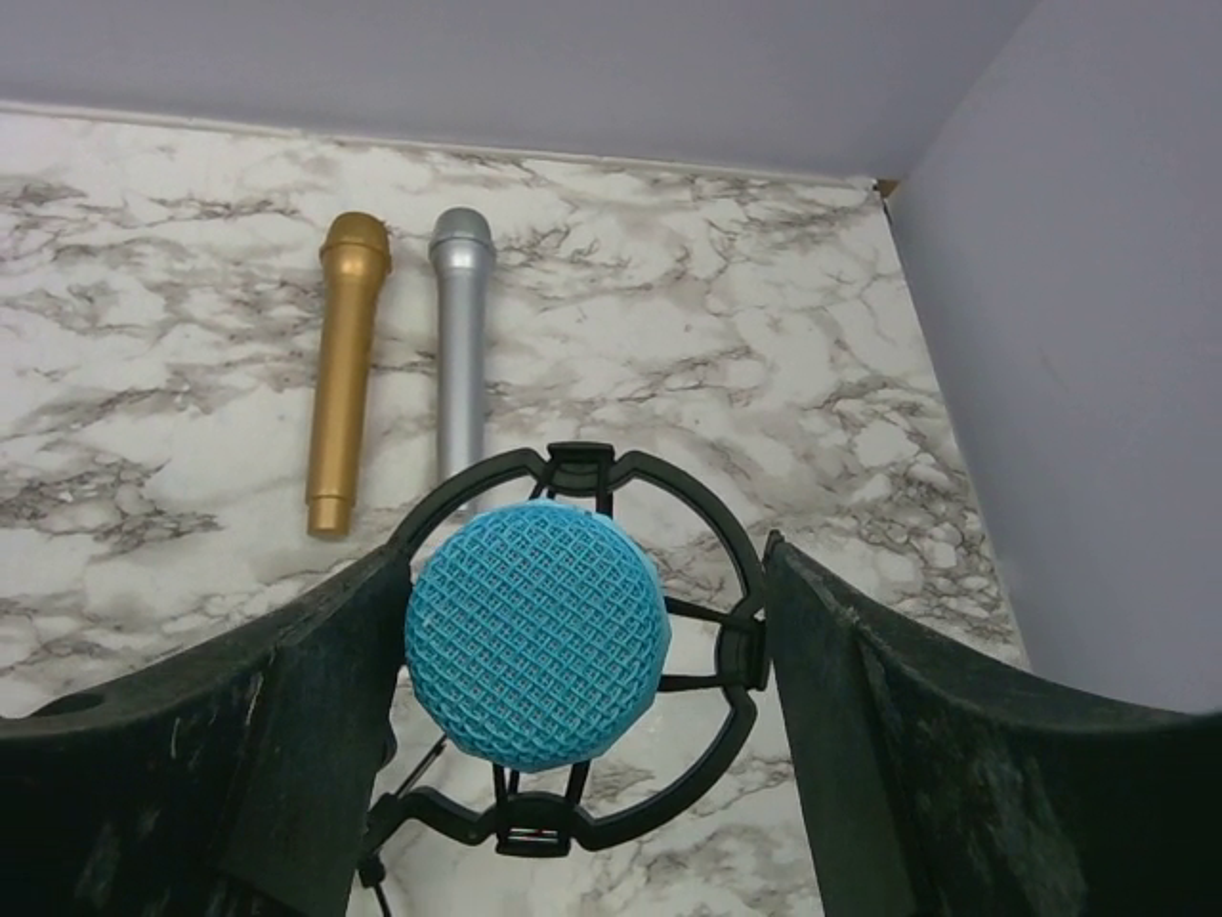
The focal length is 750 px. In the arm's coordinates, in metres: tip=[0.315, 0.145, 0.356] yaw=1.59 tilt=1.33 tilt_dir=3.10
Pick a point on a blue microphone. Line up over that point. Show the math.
Blue microphone: at (537, 629)
Spot straight below the gripper: (585, 561)
Offset right in the image ≈ -0.011 m
Offset up in the image ≈ -0.018 m
Image right, in the arm's axes = (cos(yaw), sin(yaw)) = (cos(1.59), sin(1.59)) = (-0.019, 1.000)
Image up, in the arm's axes = (-sin(yaw), cos(yaw)) = (-1.000, -0.019)
Move = offset right · image right + offset up · image up = -0.011 · (-0.019, 1.000) + (-0.018) · (-1.000, -0.019) = (0.018, -0.011) m
New position = tip + move = (0.315, 0.145) + (0.018, -0.011) = (0.333, 0.134) m
Length of the move = √(0.018² + (-0.011)²) = 0.021 m
Lined up before the move (within 0.02 m)? 0.021 ≥ 0.02, so no
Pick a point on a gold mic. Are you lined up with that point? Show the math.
Gold mic: at (354, 253)
Spot straight below the gripper: (585, 561)
Offset right in the image ≈ -0.113 m
Offset up in the image ≈ 0.310 m
Image right, in the arm's axes = (cos(yaw), sin(yaw)) = (cos(1.59), sin(1.59)) = (-0.019, 1.000)
Image up, in the arm's axes = (-sin(yaw), cos(yaw)) = (-1.000, -0.019)
Move = offset right · image right + offset up · image up = -0.113 · (-0.019, 1.000) + 0.310 · (-1.000, -0.019) = (-0.308, -0.119) m
New position = tip + move = (0.315, 0.145) + (-0.308, -0.119) = (0.007, 0.026) m
Length of the move = √((-0.308)² + (-0.119)²) = 0.330 m
Lined up (within 0.02 m)? 0.330 ≥ 0.02, so no
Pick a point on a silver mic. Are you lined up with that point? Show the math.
Silver mic: at (461, 249)
Spot straight below the gripper: (585, 561)
Offset right in the image ≈ -0.042 m
Offset up in the image ≈ 0.327 m
Image right, in the arm's axes = (cos(yaw), sin(yaw)) = (cos(1.59), sin(1.59)) = (-0.019, 1.000)
Image up, in the arm's axes = (-sin(yaw), cos(yaw)) = (-1.000, -0.019)
Move = offset right · image right + offset up · image up = -0.042 · (-0.019, 1.000) + 0.327 · (-1.000, -0.019) = (-0.326, -0.048) m
New position = tip + move = (0.315, 0.145) + (-0.326, -0.048) = (-0.011, 0.097) m
Length of the move = √((-0.326)² + (-0.048)²) = 0.330 m
Lined up (within 0.02 m)? 0.330 ≥ 0.02, so no
